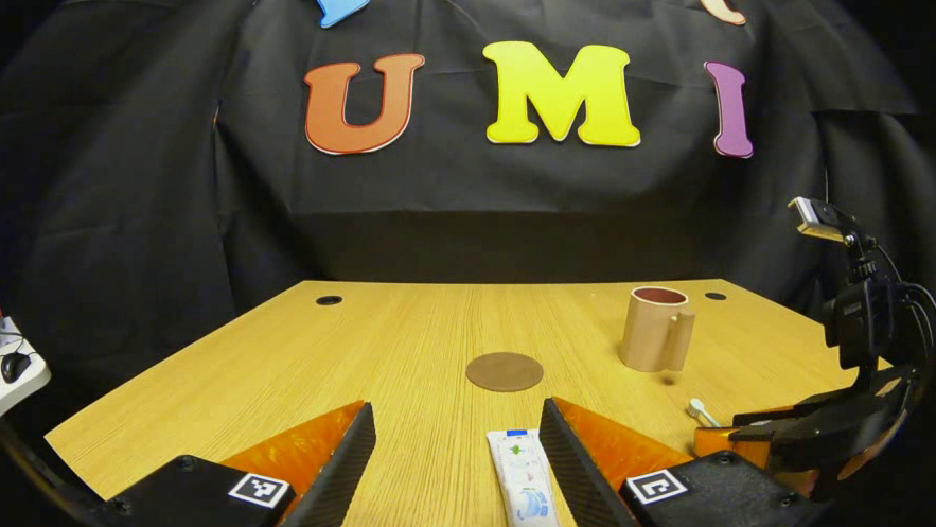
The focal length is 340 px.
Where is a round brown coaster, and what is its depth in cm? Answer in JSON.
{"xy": [504, 370], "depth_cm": 36.6}
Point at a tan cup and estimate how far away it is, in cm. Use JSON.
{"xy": [659, 320], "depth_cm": 31.9}
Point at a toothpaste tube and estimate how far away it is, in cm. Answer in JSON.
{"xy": [518, 453], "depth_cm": 21.5}
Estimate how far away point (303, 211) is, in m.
0.680
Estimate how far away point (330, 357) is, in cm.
38.6
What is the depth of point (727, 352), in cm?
35.1
